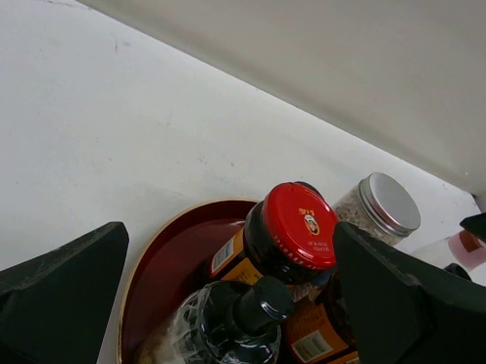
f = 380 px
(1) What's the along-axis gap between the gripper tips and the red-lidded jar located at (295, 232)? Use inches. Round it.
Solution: 2 inches
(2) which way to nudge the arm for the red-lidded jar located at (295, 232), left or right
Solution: Right
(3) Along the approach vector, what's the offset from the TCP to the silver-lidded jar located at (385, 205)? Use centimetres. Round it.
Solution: 10 centimetres
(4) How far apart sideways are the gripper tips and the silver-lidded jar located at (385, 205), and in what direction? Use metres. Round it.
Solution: 0.12 metres right
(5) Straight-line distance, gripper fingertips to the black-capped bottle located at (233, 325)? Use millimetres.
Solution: 77 millimetres
